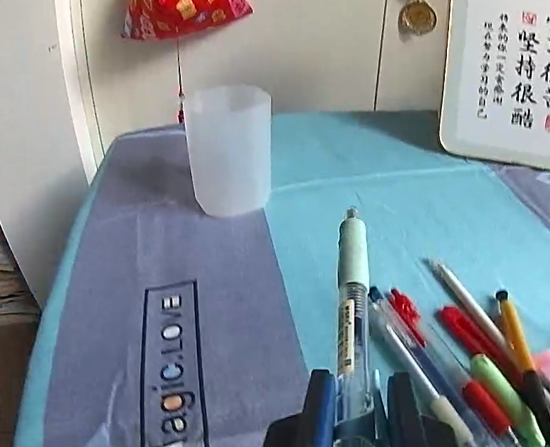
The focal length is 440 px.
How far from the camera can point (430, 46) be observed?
716mm

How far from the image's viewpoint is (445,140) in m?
0.456

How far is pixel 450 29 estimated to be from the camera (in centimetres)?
43.3

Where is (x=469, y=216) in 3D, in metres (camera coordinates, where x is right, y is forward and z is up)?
(0.173, 0.363, 0.009)

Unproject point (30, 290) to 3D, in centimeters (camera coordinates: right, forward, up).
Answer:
(-62.5, 95.7, -14.3)

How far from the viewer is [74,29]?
2.091 ft

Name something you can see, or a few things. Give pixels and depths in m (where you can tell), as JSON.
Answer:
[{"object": "framed calligraphy sign", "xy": [520, 69], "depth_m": 0.422}, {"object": "translucent cup", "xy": [229, 152], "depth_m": 0.343}, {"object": "mint-green clear pen", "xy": [352, 302]}, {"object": "medal", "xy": [418, 16], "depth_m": 0.671}]

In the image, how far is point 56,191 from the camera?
0.748 meters

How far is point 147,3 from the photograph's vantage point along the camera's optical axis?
523 millimetres

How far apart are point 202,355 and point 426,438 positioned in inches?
7.64

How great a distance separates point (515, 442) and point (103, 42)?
775 millimetres

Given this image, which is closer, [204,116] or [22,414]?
[22,414]

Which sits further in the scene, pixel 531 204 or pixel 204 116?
pixel 531 204

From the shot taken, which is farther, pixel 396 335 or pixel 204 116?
pixel 204 116

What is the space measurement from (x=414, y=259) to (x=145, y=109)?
0.597 meters

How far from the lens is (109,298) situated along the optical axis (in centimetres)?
29.8

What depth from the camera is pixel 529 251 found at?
0.320m

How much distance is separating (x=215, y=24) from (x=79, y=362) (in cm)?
54.9
